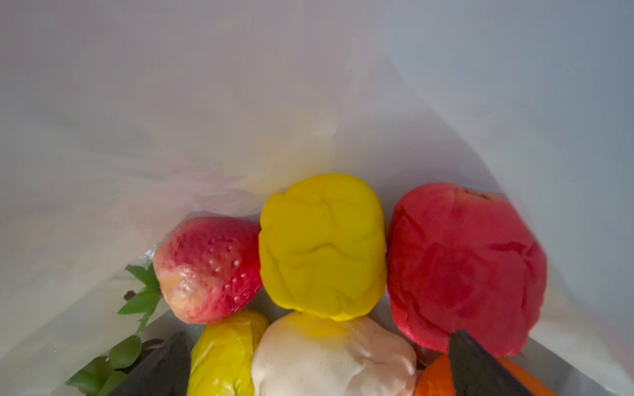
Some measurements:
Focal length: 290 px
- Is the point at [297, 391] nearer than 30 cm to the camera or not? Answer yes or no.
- Yes.
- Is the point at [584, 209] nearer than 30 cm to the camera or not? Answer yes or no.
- Yes.
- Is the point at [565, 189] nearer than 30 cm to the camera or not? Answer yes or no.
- Yes.
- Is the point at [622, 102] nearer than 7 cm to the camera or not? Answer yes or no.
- No.
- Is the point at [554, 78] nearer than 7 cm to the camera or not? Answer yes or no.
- No.
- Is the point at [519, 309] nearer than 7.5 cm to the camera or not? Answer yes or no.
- No.
